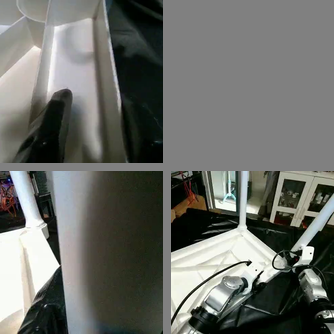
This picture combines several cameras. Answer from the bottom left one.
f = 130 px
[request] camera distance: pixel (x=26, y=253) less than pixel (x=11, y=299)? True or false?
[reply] false
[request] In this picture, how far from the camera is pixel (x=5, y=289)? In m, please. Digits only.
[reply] 0.221
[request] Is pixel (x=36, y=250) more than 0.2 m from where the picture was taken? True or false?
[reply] true
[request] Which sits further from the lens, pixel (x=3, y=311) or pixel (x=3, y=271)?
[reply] pixel (x=3, y=271)
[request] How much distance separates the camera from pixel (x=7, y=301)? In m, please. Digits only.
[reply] 0.196
